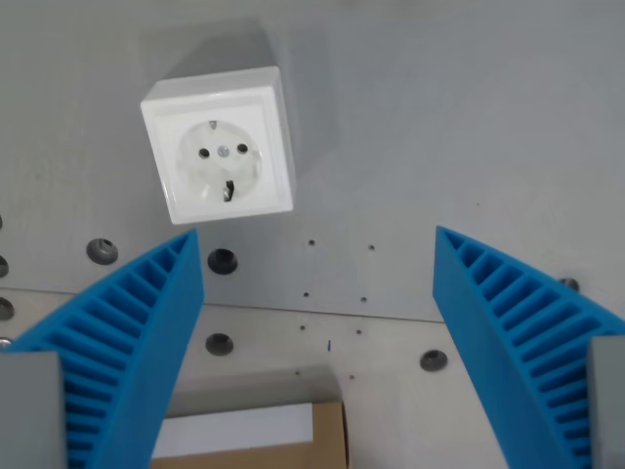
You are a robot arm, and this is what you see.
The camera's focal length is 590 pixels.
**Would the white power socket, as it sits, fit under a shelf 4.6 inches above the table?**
Yes

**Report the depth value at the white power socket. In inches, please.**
11.3

